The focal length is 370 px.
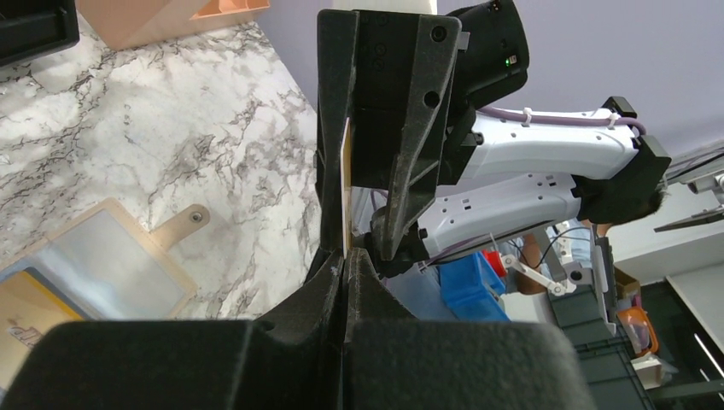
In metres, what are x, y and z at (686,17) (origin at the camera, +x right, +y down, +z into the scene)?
(0.507, -0.303, 0.580)

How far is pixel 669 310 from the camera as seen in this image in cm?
262.3

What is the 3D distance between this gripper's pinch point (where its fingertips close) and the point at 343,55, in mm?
104

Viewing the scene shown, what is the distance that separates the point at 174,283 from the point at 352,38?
0.844ft

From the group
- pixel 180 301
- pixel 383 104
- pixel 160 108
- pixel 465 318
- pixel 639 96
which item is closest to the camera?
pixel 383 104

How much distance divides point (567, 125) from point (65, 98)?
0.456m

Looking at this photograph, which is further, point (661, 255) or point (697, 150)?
point (661, 255)

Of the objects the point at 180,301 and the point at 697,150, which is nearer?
the point at 180,301

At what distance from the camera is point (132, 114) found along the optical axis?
0.348m

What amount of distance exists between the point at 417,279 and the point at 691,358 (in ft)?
9.059

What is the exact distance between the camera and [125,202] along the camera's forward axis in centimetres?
31.0

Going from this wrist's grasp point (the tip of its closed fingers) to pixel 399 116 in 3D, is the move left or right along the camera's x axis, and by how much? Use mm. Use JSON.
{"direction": "right", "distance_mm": 27}

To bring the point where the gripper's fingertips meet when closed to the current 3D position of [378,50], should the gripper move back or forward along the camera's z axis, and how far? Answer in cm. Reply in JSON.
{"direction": "forward", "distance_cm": 4.9}

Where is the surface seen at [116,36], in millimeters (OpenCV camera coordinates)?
(-238, -165, 349)

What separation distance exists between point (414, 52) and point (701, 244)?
3224 millimetres

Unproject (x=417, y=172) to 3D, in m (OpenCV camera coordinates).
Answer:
(0.029, -0.021, 0.204)

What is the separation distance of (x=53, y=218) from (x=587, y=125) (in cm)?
47.4

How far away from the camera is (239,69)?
53.7cm

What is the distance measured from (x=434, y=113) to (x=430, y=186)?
5.1 cm

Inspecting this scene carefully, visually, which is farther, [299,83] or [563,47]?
[299,83]

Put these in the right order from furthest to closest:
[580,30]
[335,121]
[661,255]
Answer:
[661,255] > [580,30] > [335,121]

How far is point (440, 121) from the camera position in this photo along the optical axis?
0.677 feet

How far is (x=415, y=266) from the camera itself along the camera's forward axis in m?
0.854

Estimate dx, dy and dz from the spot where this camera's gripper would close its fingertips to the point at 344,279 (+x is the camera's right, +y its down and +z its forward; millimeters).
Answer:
(1, 2, -38)

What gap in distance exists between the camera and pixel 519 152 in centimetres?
35.9

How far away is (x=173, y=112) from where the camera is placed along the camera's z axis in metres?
0.395

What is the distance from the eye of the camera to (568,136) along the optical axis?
1.195ft
